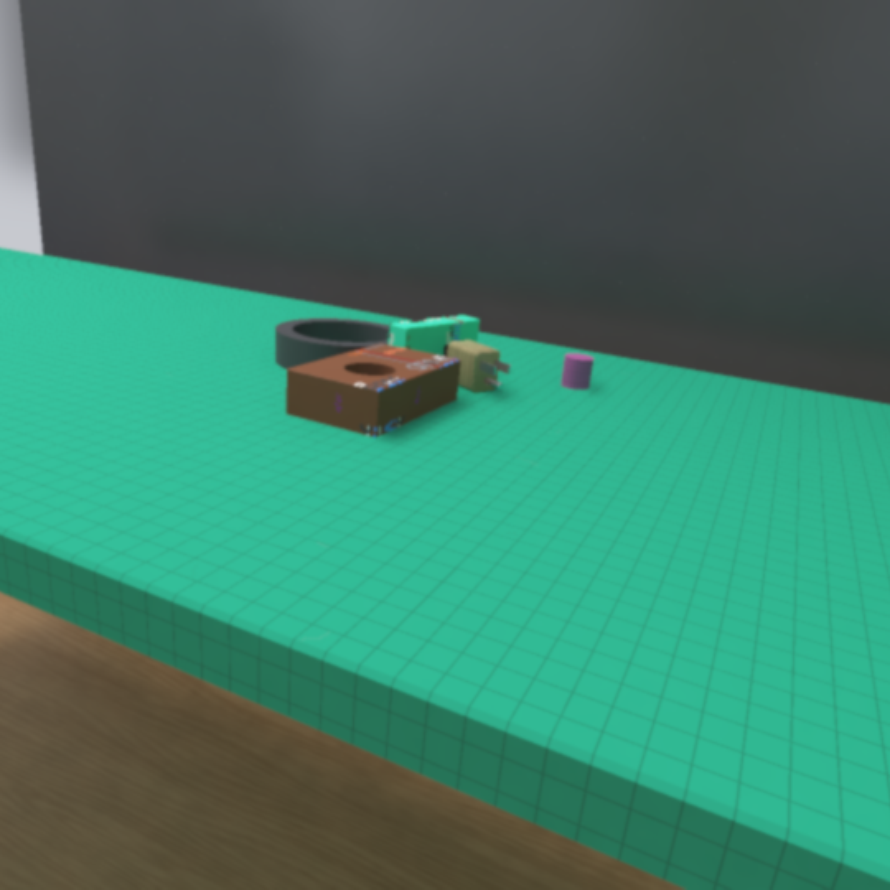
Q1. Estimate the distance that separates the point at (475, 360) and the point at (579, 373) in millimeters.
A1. 87 millimetres

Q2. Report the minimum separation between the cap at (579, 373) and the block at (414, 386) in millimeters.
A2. 99 millimetres

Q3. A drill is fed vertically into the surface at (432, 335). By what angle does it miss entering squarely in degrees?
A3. 90 degrees

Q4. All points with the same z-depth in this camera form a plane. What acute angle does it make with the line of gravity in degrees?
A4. 20 degrees

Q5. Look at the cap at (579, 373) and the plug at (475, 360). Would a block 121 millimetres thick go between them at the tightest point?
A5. no

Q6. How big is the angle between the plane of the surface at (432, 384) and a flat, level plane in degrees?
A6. 90 degrees

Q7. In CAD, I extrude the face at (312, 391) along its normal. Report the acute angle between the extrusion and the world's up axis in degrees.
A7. 90 degrees

